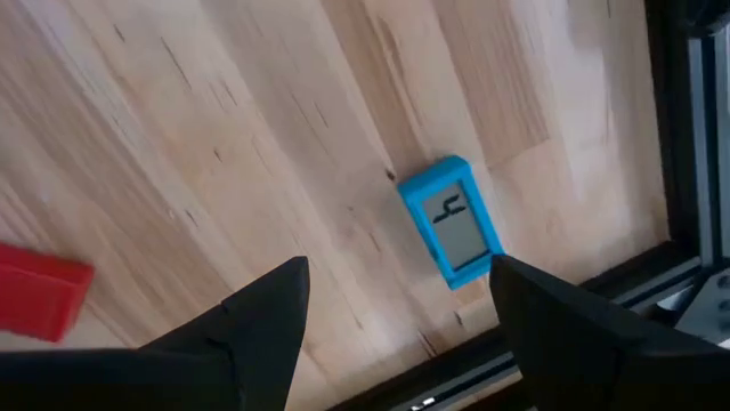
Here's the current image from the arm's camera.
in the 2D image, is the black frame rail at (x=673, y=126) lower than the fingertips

no

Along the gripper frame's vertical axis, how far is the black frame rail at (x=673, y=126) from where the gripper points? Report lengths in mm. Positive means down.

-27

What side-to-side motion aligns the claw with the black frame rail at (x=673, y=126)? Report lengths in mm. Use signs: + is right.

+146

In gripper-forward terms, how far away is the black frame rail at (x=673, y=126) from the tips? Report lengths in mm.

98

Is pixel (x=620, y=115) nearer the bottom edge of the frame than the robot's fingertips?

no

